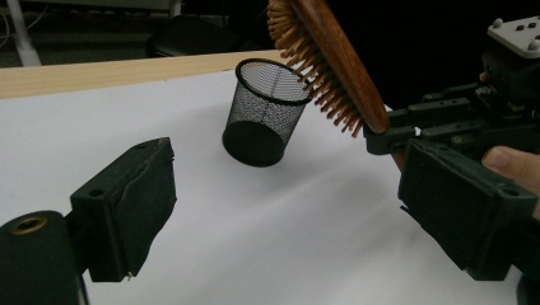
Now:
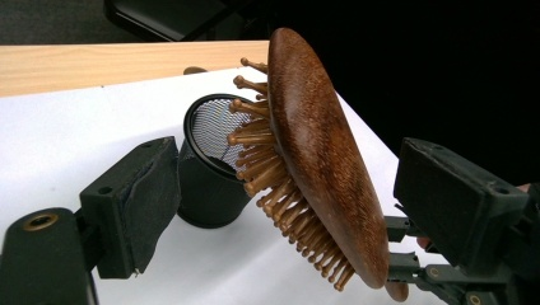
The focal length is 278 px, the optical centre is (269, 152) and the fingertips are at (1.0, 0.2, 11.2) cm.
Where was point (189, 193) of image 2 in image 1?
[238, 141]
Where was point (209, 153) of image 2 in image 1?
[250, 117]
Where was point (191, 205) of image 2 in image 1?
[241, 149]
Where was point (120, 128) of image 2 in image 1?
[182, 104]
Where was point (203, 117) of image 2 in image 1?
[247, 76]
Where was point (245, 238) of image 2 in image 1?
[290, 173]
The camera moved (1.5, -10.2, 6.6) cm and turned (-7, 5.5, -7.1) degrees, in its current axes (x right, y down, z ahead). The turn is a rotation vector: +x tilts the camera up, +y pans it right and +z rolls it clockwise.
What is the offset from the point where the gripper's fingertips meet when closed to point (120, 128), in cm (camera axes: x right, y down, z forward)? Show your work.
In image 1: (182, 104)
Lens distortion: small
Without the rotation = (182, 104) rotated by (7, -5.5, 7.1) degrees = (158, 53)
Parallax in y = 53 − 128 = -75 px
Pixels from centre = 53 − 152 = -99 px
Depth = (focal length × move down − pixels from centre × move ahead) / parallax = (278 × (-10.2) − (-99) × 6.6) / (-75) = (-2835.6 − (-653.4)) / (-75) = -2182.2 / (-75) = 29.1 cm
Right of the camera ≈ -15.8 cm
Down from the camera ≈ -2.5 cm
Offset = (right, down, depth) − fingertips = (-15.8, -2.5, 29.1) − (1.0, 0.2, 11.2) = (-16.8, -2.7, 17.9) cm
Between the fingers? no
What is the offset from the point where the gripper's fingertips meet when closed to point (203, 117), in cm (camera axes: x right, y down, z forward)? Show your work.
In image 1: (247, 76)
Lens distortion: small
Without the rotation = (247, 76) rotated by (7, -5.5, 7.1) degrees = (231, 33)
Parallax in y = 33 − 117 = -84 px
Pixels from centre = 33 − 152 = -119 px
Depth = (focal length × move down − pixels from centre × move ahead) / parallax = (278 × (-10.2) − (-119) × 6.6) / (-84) = (-2835.6 − (-785.4)) / (-84) = -2050.2 / (-84) = 24.4 cm
Right of the camera = (x − centre x) × depth / focal length = (203 − 269) × 24.4 / 278 = -5.8 cm
Down from the camera = (y − centre y) × depth / focal length = (117 − 152) × 24.4 / 278 = -3.1 cm
Offset = (right, down, depth) − fingertips = (-5.8, -3.1, 24.4) − (1.0, 0.2, 11.2) = (-6.8, -3.3, 13.2) cm
Between the fingers? no
